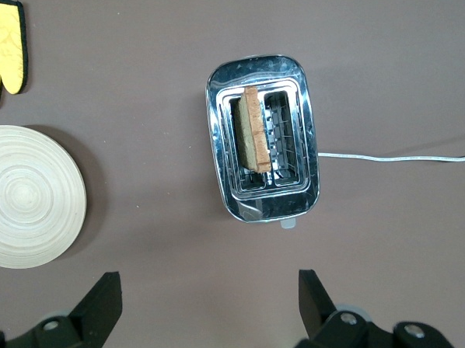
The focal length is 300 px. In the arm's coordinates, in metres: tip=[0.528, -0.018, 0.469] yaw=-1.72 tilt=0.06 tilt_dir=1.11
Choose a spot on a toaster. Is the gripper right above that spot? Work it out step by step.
Toaster: pixel (279, 194)
Spot straight below the gripper: (231, 187)
Offset right in the picture ~ 0.072 m
Offset up in the picture ~ -0.011 m
Picture right, in the arm's axes = (cos(yaw), sin(yaw)) = (cos(-1.72), sin(-1.72)) = (-0.149, -0.989)
Picture up, in the arm's axes = (-sin(yaw), cos(yaw)) = (0.989, -0.149)
Move = offset right * picture right + offset up * picture up = 0.072 * (-0.149, -0.989) + (-0.011) * (0.989, -0.149) = (-0.022, -0.070) m
New position = tip + move = (0.528, -0.018) + (-0.022, -0.070) = (0.506, -0.088) m
Length of the move = sqrt((-0.022)**2 + (-0.070)**2) = 0.073 m
Lined up (within 0.02 m)? 0.073 >= 0.02, so no
